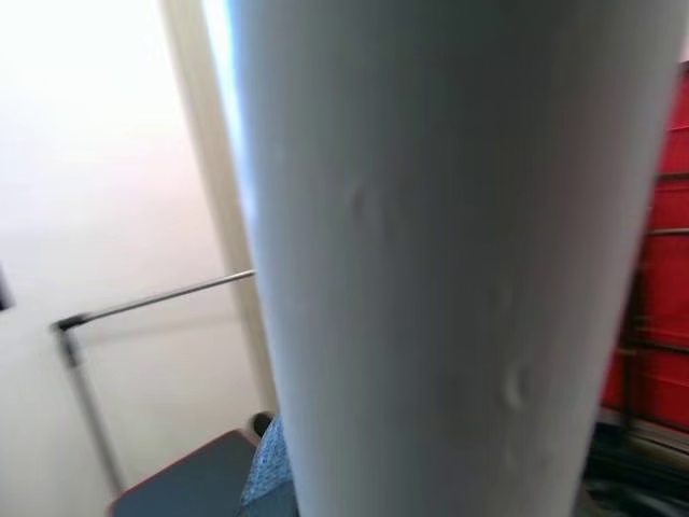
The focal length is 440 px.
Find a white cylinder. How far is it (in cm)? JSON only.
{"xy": [446, 156], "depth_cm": 5.6}
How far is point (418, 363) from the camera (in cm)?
6.8
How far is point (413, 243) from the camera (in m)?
0.062
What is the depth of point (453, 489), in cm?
7.7
